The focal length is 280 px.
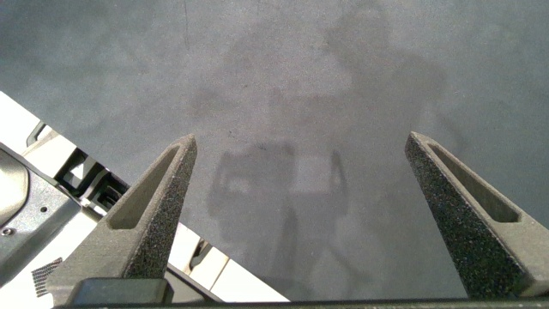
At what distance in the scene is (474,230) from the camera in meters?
0.080

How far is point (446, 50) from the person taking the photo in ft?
0.842

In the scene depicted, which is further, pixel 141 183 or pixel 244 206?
pixel 244 206

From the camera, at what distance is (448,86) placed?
0.259 m

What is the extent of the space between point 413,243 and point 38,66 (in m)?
0.386

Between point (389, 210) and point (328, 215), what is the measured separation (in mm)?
58

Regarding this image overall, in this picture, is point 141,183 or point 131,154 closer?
point 141,183

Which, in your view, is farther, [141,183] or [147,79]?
[147,79]

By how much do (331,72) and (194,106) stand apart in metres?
0.130

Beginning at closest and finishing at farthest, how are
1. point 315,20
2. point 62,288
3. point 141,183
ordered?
point 62,288
point 141,183
point 315,20

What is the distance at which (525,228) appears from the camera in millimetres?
74

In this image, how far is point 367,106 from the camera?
259mm

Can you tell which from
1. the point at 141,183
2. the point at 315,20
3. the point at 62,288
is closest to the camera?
the point at 62,288

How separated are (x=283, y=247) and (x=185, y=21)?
0.228 meters

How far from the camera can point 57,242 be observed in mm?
287

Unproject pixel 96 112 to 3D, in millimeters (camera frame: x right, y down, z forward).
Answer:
(-168, -40, 255)

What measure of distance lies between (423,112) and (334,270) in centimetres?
17.2

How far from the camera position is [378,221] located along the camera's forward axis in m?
0.265

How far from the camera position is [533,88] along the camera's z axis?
0.854 feet

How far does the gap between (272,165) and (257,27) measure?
127 mm

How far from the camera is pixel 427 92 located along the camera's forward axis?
25.9cm

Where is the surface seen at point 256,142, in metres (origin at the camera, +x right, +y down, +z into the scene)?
(-0.021, -0.011, 0.259)

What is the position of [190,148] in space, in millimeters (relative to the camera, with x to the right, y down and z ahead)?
(-37, -3, 118)
